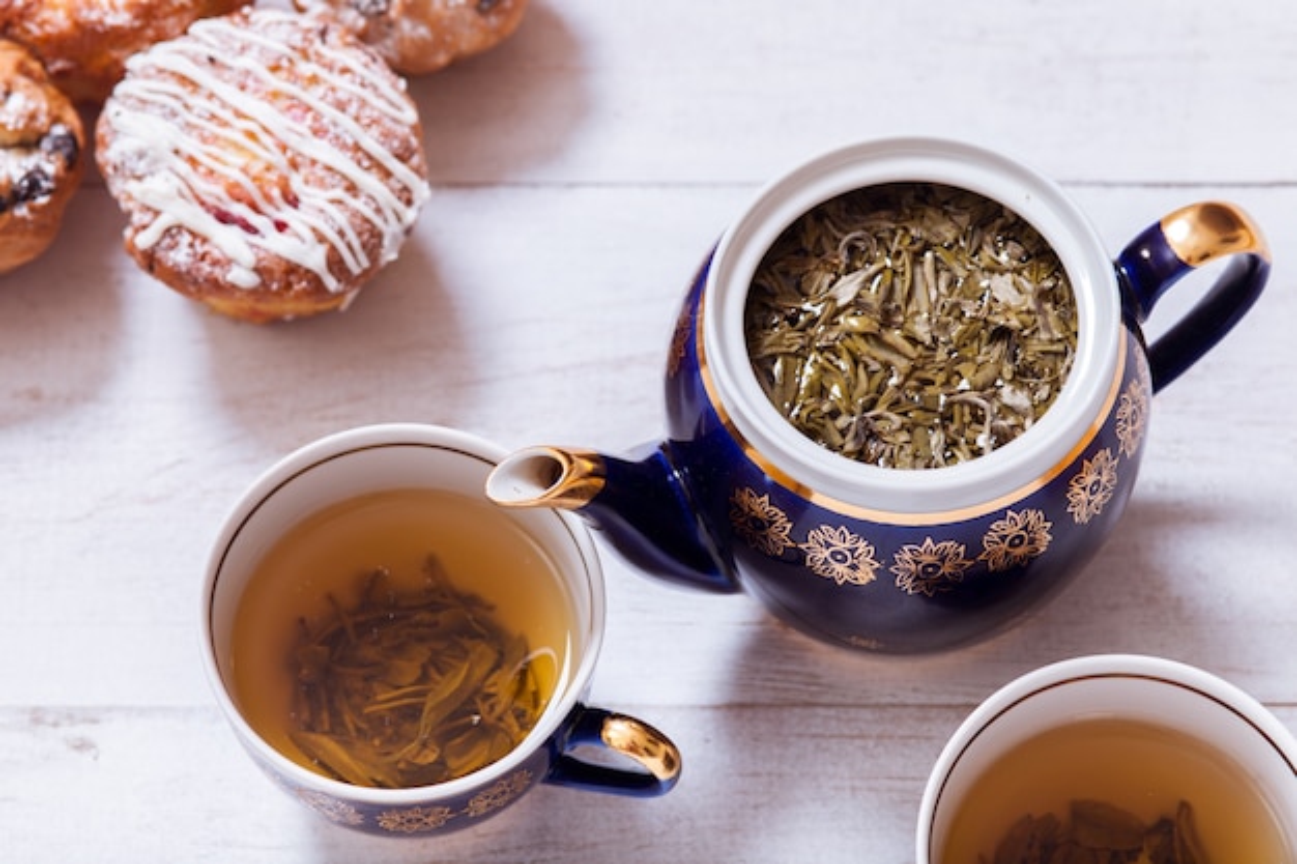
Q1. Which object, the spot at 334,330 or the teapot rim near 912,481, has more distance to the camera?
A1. Of the two, the spot at 334,330 and the teapot rim near 912,481, the farther is the spot at 334,330.

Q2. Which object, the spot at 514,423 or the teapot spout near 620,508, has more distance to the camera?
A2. Of the two, the spot at 514,423 and the teapot spout near 620,508, the farther is the spot at 514,423.

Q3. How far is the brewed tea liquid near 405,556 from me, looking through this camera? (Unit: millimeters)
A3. In camera coordinates, the brewed tea liquid near 405,556 has a depth of 676 millimeters.

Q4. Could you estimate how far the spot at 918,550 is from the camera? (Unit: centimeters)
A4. The camera is separated from the spot at 918,550 by 60.2 centimeters.

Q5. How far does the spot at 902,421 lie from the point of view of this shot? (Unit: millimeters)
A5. From the viewpoint of this photo, the spot at 902,421 is 602 millimeters away.

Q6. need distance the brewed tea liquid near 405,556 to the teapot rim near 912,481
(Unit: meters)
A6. The teapot rim near 912,481 lies at a distance from the brewed tea liquid near 405,556 of about 0.146 meters.

